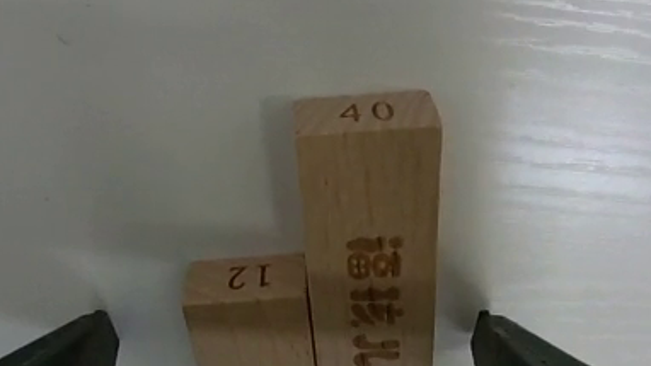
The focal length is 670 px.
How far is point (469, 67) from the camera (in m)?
0.117
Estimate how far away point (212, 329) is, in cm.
13.2
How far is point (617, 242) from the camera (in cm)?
14.0
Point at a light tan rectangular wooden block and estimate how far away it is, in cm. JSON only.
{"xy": [368, 147], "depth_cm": 10.8}
